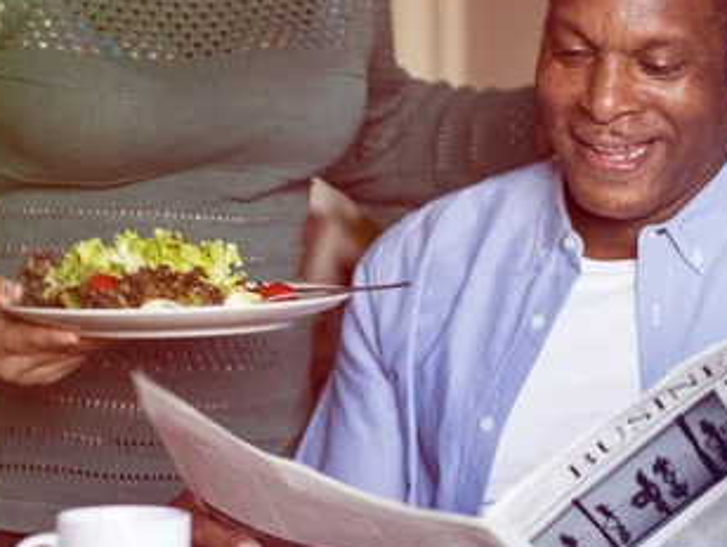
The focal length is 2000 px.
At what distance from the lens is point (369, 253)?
214cm

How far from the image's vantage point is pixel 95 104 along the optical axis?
6.83 ft

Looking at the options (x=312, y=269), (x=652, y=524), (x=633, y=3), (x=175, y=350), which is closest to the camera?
(x=652, y=524)

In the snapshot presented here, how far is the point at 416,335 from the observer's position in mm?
2052

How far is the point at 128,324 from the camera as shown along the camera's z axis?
1724 mm

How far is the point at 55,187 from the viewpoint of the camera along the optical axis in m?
2.14

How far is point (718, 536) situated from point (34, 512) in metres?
0.86

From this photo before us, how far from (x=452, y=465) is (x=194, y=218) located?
44 cm

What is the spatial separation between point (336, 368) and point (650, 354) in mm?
340

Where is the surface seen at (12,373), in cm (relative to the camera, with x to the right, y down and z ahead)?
(-33, 9, 189)

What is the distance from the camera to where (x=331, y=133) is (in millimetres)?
2252

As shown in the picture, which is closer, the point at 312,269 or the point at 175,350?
the point at 175,350

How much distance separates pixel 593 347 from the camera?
6.30ft

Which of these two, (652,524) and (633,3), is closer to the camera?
(652,524)

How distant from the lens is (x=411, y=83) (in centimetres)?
250

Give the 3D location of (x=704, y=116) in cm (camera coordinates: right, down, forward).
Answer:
(32, -15, 190)

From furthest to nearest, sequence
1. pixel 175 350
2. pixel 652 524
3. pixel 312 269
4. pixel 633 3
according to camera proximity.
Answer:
pixel 312 269, pixel 175 350, pixel 633 3, pixel 652 524

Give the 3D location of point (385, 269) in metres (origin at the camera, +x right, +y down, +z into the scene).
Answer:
(0.02, 0.00, 2.11)

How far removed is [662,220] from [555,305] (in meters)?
0.13

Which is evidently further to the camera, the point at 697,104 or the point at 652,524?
the point at 697,104

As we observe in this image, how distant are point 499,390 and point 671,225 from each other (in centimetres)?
23

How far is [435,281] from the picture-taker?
6.82ft

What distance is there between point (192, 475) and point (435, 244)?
22.3 inches
